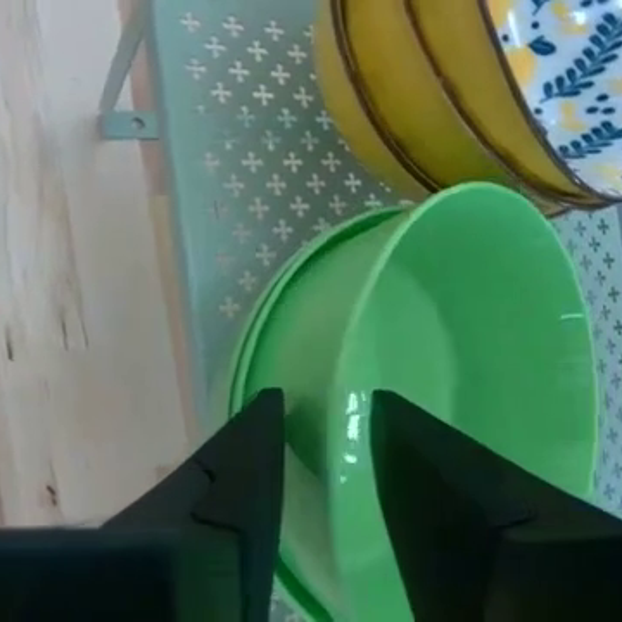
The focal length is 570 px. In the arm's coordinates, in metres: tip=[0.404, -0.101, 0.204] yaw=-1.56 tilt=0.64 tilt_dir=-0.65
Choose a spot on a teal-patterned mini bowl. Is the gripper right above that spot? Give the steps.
Teal-patterned mini bowl: pixel (588, 49)
Where the gripper would land: (128, 399)
Offset right in the picture: about 0.111 m
Offset up in the picture: about 0.119 m
Picture right, in the arm's axes = (cos(yaw), sin(yaw)) = (cos(-1.56), sin(-1.56)) = (0.011, -1.000)
Picture up, in the arm's axes = (-sin(yaw), cos(yaw)) = (1.000, 0.011)
Move = offset right * picture right + offset up * picture up = 0.111 * (0.011, -1.000) + 0.119 * (1.000, 0.011) = (0.120, -0.110) m
New position = tip + move = (0.404, -0.101) + (0.120, -0.110) = (0.524, -0.211) m
Distance to move = sqrt(0.120^2 + (-0.110)^2) = 0.163 m
Lined up (within 0.02 m)? 0.163 >= 0.02, so no
